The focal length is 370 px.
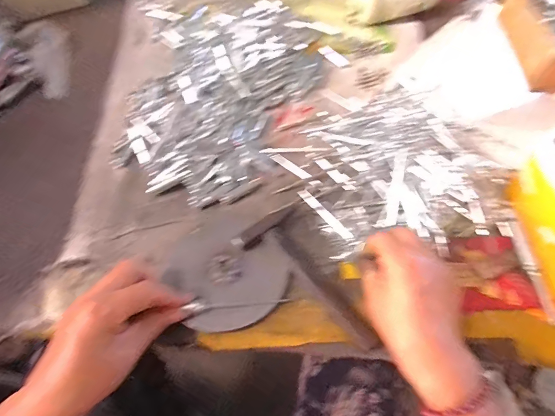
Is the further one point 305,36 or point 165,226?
point 305,36

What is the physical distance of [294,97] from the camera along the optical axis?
54.2cm

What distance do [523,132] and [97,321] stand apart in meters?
0.536

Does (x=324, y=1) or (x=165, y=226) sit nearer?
(x=165, y=226)

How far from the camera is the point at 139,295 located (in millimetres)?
333

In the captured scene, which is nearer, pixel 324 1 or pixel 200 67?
pixel 200 67

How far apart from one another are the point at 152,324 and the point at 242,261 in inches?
4.08

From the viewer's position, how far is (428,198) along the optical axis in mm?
412

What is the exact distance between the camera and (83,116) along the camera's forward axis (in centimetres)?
54.8

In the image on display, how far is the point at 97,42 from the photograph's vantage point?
0.623 meters

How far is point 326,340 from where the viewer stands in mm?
357

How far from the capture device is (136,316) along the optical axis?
0.330 meters

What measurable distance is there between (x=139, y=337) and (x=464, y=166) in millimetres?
389

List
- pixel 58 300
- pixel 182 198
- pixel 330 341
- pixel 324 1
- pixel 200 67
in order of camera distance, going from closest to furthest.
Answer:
pixel 330 341, pixel 58 300, pixel 182 198, pixel 200 67, pixel 324 1

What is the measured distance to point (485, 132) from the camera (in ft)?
1.632

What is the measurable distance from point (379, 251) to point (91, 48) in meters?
0.557

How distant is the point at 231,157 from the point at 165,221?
0.374 ft

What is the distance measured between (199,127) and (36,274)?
246mm

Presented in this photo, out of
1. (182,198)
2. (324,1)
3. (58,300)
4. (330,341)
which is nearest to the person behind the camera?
(330,341)

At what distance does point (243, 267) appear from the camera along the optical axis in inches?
15.53

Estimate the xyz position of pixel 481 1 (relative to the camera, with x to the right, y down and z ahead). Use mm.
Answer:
(357, -360, 616)

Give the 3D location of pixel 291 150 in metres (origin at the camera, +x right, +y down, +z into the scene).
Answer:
(0.019, -0.076, 0.488)

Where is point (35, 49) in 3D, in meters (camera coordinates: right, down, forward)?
(-0.355, -0.235, 0.583)
